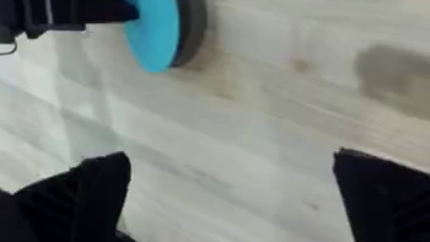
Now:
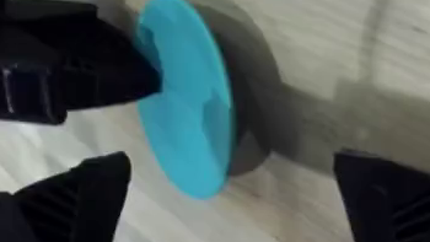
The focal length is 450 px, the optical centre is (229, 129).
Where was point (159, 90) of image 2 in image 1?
[138, 17]
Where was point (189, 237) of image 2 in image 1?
[167, 124]
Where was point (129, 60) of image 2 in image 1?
[119, 1]
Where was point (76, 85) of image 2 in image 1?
[90, 10]
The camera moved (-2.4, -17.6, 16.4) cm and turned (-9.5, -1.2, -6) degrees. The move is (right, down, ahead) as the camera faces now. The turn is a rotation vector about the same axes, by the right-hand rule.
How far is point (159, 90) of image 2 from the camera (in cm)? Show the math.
Same point in image 1: (138, 17)
Lens distortion: small
With the camera's turn undone = (138, 17) rotated by (9.5, 1.2, 6) degrees = (160, -75)
Parallax in y = -75 - 90 = -165 px
Pixels from centre = -75 - 129 = -204 px
Depth = (focal length * move down - pixels from centre * move ahead) / parallax = (450 * (-17.6) - (-204) * 16.4) / (-165) = (-7920 - (-3345.6)) / (-165) = -4574.4 / (-165) = 27.7 cm
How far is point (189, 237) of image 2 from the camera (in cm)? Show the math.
Same point in image 1: (167, 124)
Lens distortion: small
With the camera's turn undone = (167, 124) rotated by (9.5, 1.2, 6) degrees = (180, 43)
Parallax in y = 43 - 237 = -194 px
Pixels from centre = 43 - 129 = -86 px
Depth = (focal length * move down - pixels from centre * move ahead) / parallax = (450 * (-17.6) - (-86) * 16.4) / (-194) = (-7920 - (-1410.4)) / (-194) = -6509.6 / (-194) = 33.6 cm
